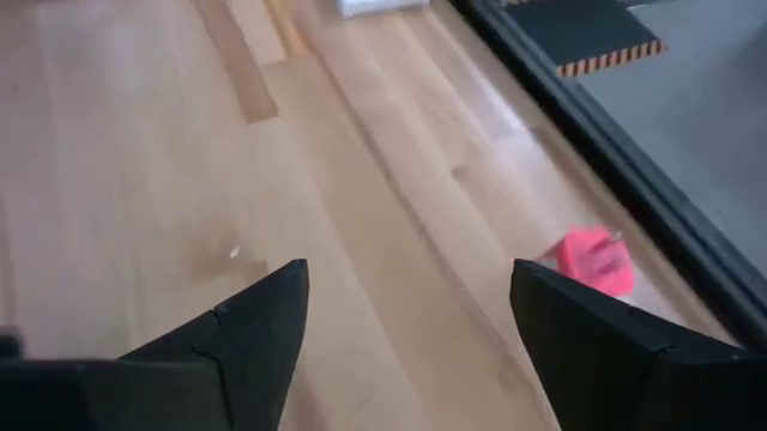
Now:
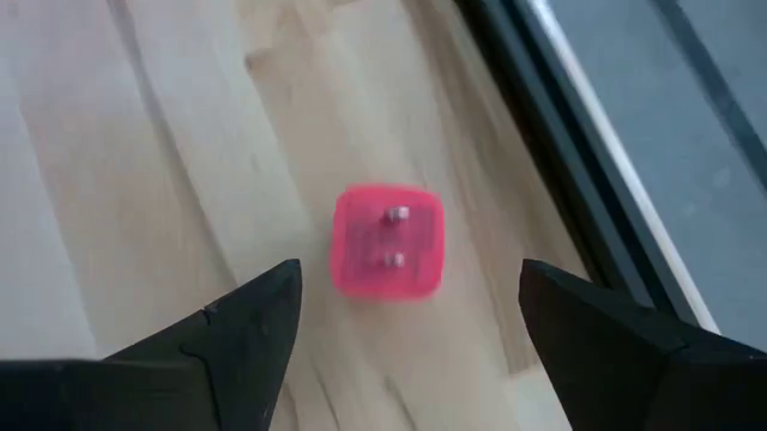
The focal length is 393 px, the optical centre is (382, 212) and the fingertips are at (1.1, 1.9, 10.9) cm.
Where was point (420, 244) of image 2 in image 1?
[619, 260]
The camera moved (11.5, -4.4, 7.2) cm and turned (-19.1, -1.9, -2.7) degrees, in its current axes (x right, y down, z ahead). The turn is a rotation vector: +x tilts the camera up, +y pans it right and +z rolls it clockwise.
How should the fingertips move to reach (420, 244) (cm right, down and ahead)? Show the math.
Match in image 1: (619, 260)
Lens distortion: small
Corrected for the turn = (619, 260) rotated by (19.1, 1.9, 2.7) degrees = (640, 139)
Parallax in x = 640 - 420 = 220 px
Pixels from centre = 640 - 382 = 258 px
Depth = (focal length * move right - pixels from centre * move ahead) / parallax = (393 * 11.5 - 258 * 7.2) / 220 = (4519.5 - 1857.6) / 220 = 2661.9 / 220 = 12.1 cm
Right of the camera = (x - centre x) * depth / focal length = (420 - 382) * 12.1 / 393 = 1.2 cm
Down from the camera = (y - centre y) * depth / focal length = (244 - 212) * 12.1 / 393 = 1.0 cm
Offset = (right, down, depth) - fingertips = (1.2, 1.0, 12.1) - (1.1, 1.9, 10.9) = (0.1, -0.9, 1.2) cm
Is that point where the fingertips would close? maybe
